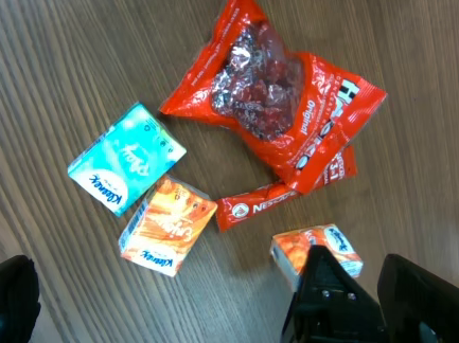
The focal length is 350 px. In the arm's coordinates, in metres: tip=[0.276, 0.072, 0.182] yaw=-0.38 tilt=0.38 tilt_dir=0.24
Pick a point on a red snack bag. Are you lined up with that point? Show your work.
Red snack bag: at (296, 105)
Spot straight below the gripper: (136, 146)
Offset right in the picture ≈ 0.124 m
Offset up in the picture ≈ 0.028 m
Picture right, in the arm's axes = (cos(yaw), sin(yaw)) = (cos(-0.38), sin(-0.38)) = (0.929, -0.371)
Picture up, in the arm's axes = (-sin(yaw), cos(yaw)) = (0.371, 0.929)
Move = offset right · picture right + offset up · picture up = 0.124 · (0.929, -0.371) + 0.028 · (0.371, 0.929) = (0.126, -0.020) m
Goal = tip + move = (0.276, 0.072) + (0.126, -0.020) = (0.402, 0.052) m
Length of the move = √(0.126² + (-0.020)²) = 0.128 m
Lined up (within 0.02 m)? 0.128 ≥ 0.02, so no
